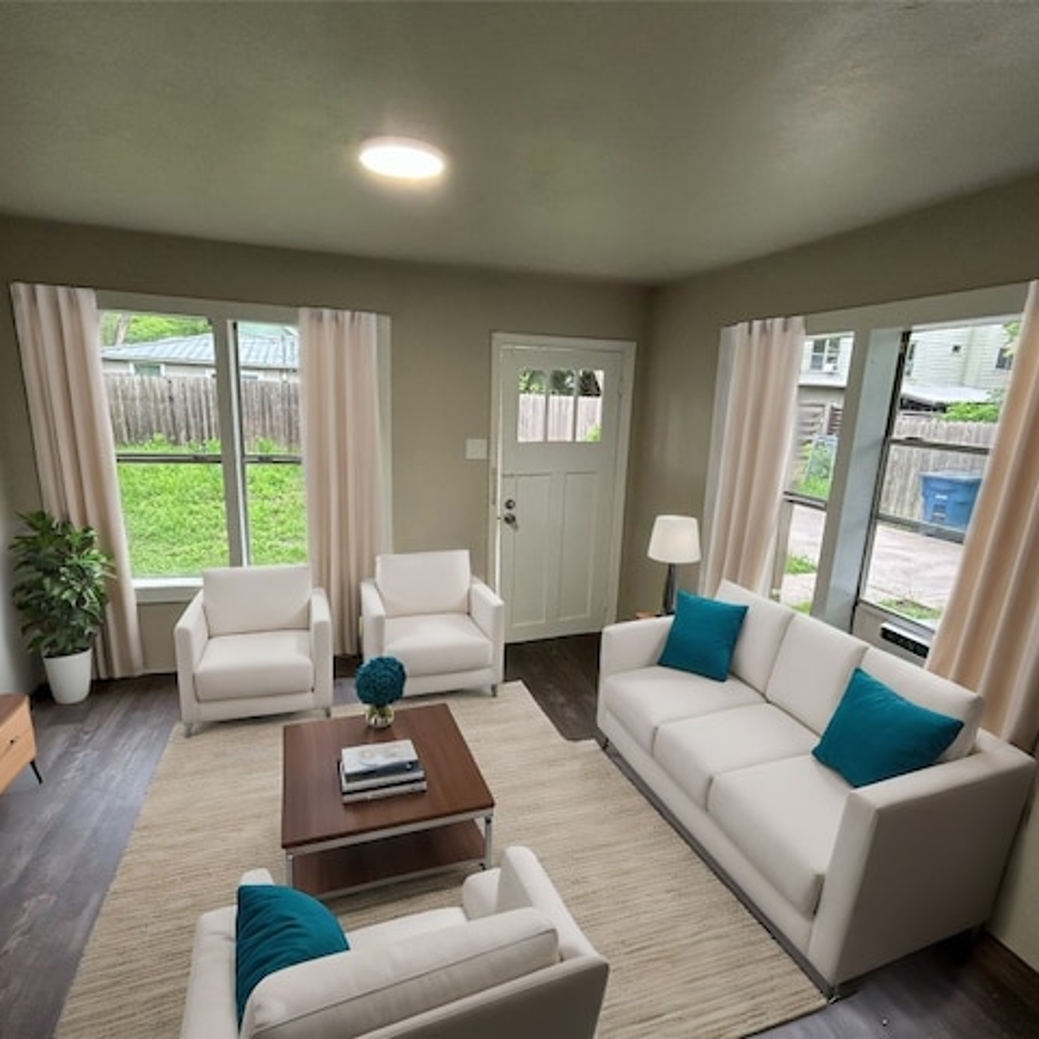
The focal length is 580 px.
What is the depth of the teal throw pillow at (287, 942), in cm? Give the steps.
Edges: (241, 884), (241, 1026)
Physical span ≈ 30.0 cm
Span in pixels = 1026 − 884 = 142 px
Distance = focal length × physical span / span in pixels = 580 × 30.0 / 142 = 122.5 cm
